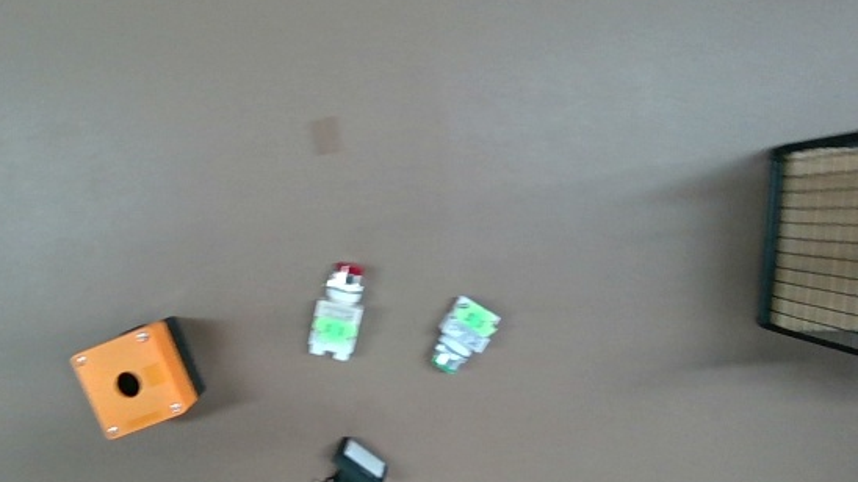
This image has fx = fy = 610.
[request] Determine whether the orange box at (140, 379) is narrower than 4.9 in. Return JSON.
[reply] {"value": true}
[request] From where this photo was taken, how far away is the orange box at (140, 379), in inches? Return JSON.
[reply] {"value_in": 19.6}
